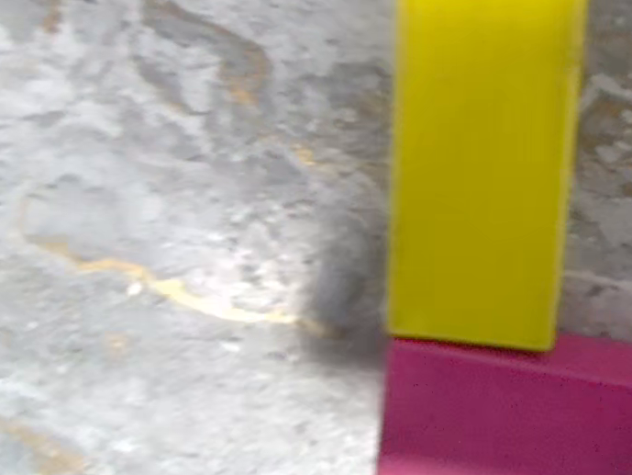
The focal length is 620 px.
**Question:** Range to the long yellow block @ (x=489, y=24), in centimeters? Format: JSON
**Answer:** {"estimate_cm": 9.0}

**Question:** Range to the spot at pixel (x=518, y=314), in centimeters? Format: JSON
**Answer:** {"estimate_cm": 10.2}

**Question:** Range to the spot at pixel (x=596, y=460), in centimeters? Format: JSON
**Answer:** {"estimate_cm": 10.4}

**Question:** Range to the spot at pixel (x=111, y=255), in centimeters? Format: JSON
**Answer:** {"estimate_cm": 13.9}

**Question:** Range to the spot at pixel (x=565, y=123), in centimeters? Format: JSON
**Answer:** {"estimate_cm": 9.0}

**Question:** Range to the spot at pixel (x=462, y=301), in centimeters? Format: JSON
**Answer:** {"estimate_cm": 10.4}

